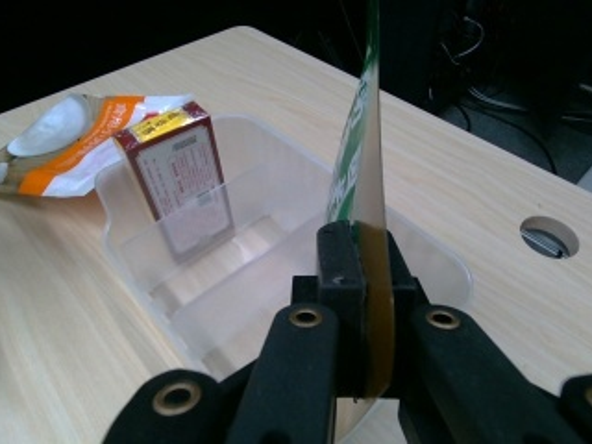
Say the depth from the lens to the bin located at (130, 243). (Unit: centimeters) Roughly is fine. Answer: 29 centimeters
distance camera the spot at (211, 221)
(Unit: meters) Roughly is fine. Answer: 0.33 meters
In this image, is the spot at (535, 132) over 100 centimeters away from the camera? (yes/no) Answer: yes
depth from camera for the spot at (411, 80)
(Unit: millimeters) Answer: 1450 millimeters
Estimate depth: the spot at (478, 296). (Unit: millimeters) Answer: 312 millimeters
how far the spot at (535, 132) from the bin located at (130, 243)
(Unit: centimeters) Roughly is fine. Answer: 175 centimeters
